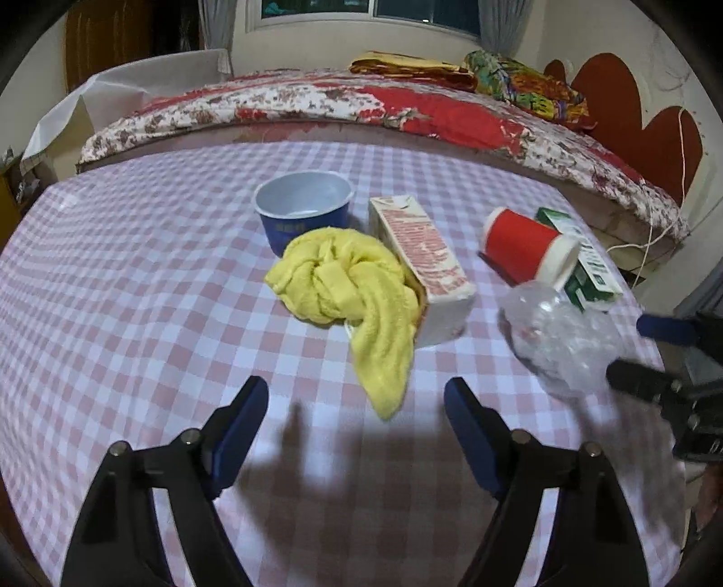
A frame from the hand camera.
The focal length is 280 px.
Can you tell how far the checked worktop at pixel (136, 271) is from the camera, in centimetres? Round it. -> 21 cm
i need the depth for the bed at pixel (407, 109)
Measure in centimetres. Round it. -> 40 cm
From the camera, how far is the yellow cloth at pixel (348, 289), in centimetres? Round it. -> 16 cm
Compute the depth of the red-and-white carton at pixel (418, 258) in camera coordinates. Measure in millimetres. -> 163 mm
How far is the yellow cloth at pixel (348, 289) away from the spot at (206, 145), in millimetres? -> 504 mm
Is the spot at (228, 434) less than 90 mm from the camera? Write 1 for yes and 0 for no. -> 1
